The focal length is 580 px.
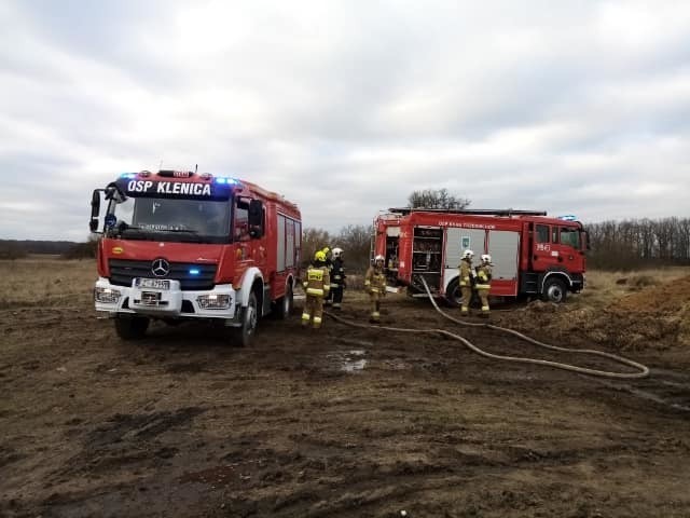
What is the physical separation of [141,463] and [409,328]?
832 cm

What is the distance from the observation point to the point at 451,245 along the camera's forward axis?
1683 centimetres

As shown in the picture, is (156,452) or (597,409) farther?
(597,409)

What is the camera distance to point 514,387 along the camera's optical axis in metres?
7.19

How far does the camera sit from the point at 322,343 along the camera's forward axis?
10156mm

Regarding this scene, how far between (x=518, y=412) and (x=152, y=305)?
514 cm

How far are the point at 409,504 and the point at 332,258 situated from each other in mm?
11760

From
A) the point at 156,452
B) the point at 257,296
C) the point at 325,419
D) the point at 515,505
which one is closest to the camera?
the point at 515,505

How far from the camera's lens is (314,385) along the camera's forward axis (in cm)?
697

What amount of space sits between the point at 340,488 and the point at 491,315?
1170 centimetres

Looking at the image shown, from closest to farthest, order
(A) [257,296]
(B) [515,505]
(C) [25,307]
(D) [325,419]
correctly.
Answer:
(B) [515,505] < (D) [325,419] < (A) [257,296] < (C) [25,307]

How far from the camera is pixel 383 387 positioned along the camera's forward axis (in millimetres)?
6852

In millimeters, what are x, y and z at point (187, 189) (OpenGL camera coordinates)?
(-2383, 1049, -8797)

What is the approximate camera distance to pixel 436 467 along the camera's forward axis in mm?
4227

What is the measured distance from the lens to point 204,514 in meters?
3.54

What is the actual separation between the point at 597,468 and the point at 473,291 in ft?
41.7

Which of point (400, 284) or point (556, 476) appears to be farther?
point (400, 284)

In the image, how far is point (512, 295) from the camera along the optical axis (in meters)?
17.2

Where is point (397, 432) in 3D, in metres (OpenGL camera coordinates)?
(0.45, -1.50, -5.07)

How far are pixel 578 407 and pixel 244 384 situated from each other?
3.79 meters

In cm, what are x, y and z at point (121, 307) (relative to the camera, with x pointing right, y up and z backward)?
(-324, -70, -845)

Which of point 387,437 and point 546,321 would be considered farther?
point 546,321

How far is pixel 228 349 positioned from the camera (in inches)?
361
